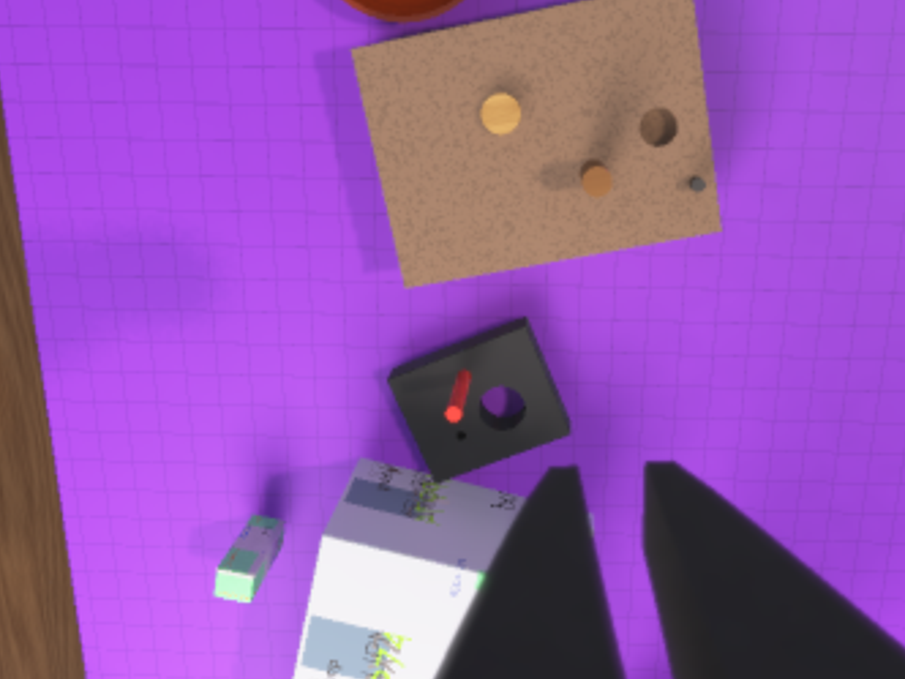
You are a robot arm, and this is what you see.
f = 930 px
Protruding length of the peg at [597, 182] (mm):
38
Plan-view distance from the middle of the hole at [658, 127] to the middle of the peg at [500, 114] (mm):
74
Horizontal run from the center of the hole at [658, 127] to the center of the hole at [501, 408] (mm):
172
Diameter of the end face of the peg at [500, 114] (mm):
18
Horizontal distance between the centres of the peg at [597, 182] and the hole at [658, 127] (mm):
37
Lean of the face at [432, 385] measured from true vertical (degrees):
90
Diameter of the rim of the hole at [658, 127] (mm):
18
